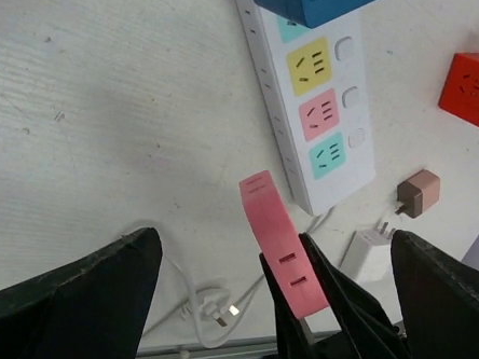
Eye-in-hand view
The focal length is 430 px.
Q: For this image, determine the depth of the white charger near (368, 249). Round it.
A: 19 inches
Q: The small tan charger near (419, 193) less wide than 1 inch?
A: Nope
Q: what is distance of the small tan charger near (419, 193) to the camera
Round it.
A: 19 inches
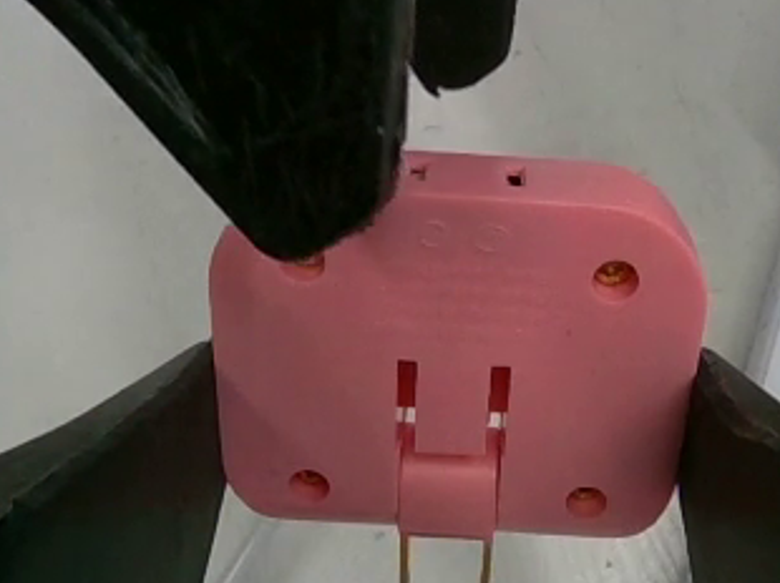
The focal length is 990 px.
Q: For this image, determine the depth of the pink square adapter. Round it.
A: 5 inches
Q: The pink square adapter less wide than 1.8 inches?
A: Nope
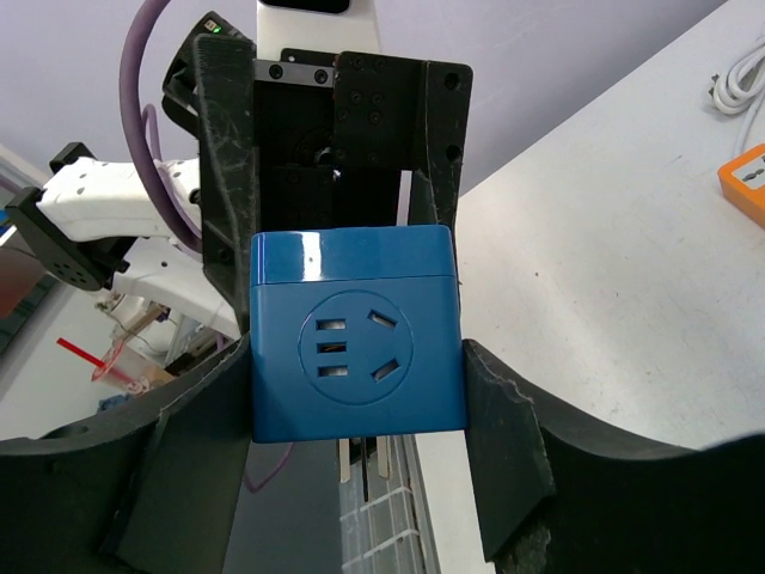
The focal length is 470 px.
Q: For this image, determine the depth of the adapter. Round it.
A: 5 inches
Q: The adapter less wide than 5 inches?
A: Yep
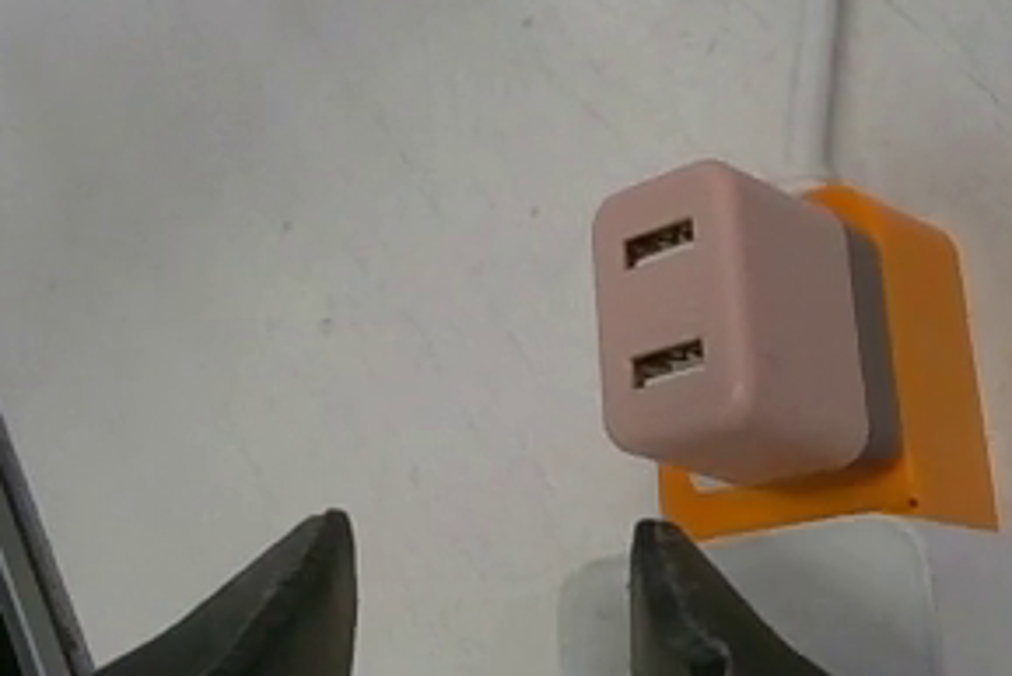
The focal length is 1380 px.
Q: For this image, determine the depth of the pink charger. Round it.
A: 7 inches
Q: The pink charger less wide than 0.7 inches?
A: Nope
